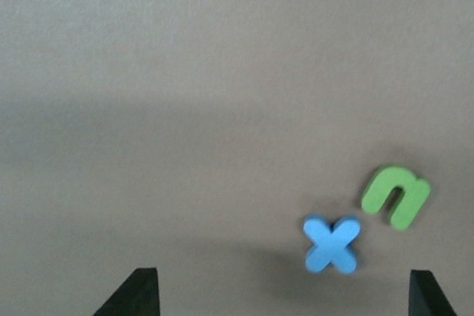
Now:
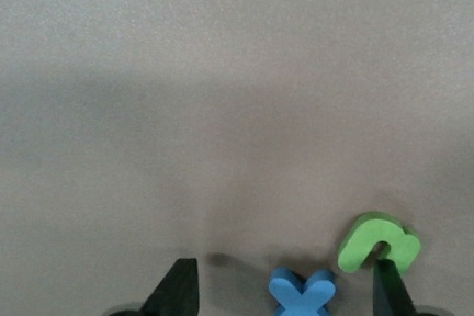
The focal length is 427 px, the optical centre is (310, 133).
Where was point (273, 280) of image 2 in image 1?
[307, 223]
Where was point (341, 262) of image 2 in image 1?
[364, 205]
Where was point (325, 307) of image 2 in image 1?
[351, 244]
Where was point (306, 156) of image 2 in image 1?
[333, 118]
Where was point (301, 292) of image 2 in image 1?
[330, 232]
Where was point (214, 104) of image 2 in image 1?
[256, 76]
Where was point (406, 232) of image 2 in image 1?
[417, 178]
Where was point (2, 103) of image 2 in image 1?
[79, 79]
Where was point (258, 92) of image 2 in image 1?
[293, 65]
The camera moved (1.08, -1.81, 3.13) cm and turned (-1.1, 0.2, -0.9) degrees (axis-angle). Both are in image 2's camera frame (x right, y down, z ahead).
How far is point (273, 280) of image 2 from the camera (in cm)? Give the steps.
Same point in image 1: (307, 223)
Lens distortion: small
With the camera's turn undone = (307, 223) rotated by (1.1, -0.2, 0.9) degrees = (304, 214)
Shift in y = 214 - 280 = -66 px
Pixels from centre = 214 - 133 = 81 px
Depth = (focal length * move down - pixels from centre * move ahead) / shift = (427 * (-1.81) - 81 * 3.13) / (-66) = (-772.87 - 253.53) / (-66) = -1026.4 / (-66) = 15.6 cm
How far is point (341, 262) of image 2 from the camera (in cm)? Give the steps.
Same point in image 1: (364, 205)
Lens distortion: small
With the camera's turn undone = (364, 205) rotated by (1.1, -0.2, 0.9) degrees = (361, 197)
Shift in y = 197 - 262 = -65 px
Pixels from centre = 197 - 133 = 64 px
Depth = (focal length * move down - pixels from centre * move ahead) / shift = (427 * (-1.81) - 64 * 3.13) / (-65) = (-772.87 - 200.32) / (-65) = -973.19 / (-65) = 15.0 cm
